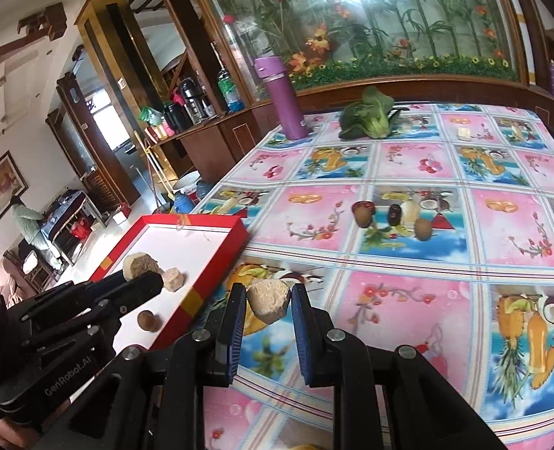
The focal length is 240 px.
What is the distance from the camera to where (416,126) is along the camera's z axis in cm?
41.6

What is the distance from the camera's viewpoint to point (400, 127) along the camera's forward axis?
1.431 feet

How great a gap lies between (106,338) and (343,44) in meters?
1.460

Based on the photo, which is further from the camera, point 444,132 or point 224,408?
point 444,132

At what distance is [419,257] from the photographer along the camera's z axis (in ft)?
0.674

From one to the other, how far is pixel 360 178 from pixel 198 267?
10.35 inches

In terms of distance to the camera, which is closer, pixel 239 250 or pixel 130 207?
pixel 239 250

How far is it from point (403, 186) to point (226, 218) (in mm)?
244

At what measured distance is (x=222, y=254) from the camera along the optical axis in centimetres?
26.5

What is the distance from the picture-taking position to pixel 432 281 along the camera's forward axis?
0.592ft

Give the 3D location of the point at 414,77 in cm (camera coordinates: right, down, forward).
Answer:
(70.9, -75.7, 89.0)

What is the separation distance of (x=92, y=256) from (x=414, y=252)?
3.350 m

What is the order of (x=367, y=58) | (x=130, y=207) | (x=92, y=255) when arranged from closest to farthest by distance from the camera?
(x=367, y=58) → (x=92, y=255) → (x=130, y=207)

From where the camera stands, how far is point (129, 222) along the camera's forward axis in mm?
2646

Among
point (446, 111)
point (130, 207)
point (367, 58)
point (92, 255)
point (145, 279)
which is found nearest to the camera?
point (145, 279)

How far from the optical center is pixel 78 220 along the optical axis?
9.579ft

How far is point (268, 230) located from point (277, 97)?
13.96 inches

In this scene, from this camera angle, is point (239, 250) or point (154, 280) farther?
point (239, 250)

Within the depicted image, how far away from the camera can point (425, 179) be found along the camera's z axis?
0.938 feet

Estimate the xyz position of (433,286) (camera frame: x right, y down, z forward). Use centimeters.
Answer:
(14.3, 5.5, 17.6)

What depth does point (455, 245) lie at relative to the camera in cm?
19.5

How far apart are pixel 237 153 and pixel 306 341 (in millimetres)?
1600

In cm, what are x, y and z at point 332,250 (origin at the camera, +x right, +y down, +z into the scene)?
(6.1, 2.7, 25.5)
